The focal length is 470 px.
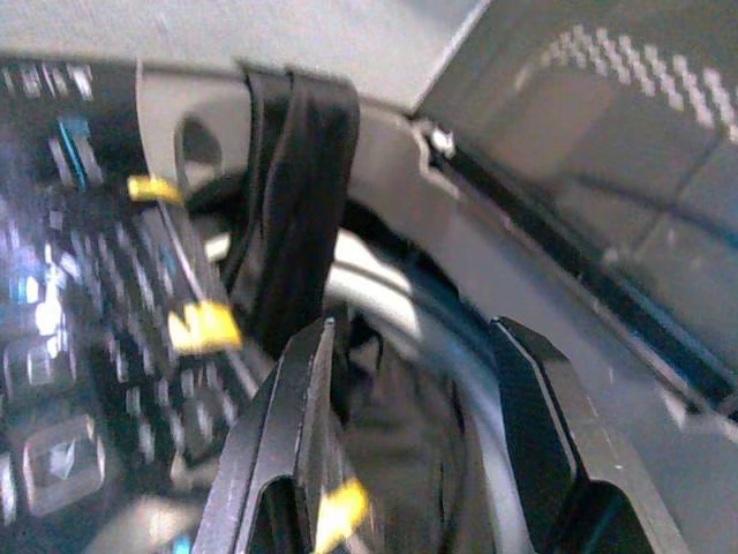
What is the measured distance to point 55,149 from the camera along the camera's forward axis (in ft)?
0.76

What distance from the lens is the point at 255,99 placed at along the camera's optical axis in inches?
13.77

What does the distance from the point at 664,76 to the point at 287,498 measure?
0.46 m

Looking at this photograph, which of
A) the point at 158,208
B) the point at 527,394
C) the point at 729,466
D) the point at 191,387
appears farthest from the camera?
the point at 729,466

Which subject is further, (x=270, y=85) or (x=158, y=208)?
(x=270, y=85)

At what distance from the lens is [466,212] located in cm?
47.9

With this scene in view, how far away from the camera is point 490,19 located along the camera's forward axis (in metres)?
0.55

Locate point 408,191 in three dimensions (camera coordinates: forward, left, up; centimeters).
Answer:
(48.3, -4.1, 8.3)

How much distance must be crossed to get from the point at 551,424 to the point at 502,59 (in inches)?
21.48

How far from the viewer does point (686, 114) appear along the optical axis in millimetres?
384

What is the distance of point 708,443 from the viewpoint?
12.60 inches

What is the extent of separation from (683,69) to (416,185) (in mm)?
245

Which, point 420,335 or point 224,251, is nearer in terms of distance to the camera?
point 224,251

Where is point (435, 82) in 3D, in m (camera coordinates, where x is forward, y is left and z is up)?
(0.605, -0.086, 0.246)

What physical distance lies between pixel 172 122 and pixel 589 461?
310 millimetres

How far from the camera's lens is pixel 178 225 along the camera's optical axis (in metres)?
0.22

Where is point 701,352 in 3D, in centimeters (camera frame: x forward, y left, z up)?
(34.7, -24.9, -6.1)

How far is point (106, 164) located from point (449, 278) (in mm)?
353

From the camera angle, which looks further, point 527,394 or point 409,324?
point 409,324

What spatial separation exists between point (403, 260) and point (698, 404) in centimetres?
28.6

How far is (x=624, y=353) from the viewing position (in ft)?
1.25

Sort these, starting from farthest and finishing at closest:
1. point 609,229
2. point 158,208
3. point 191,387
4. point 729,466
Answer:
1. point 609,229
2. point 729,466
3. point 158,208
4. point 191,387

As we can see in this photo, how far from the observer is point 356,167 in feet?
1.52
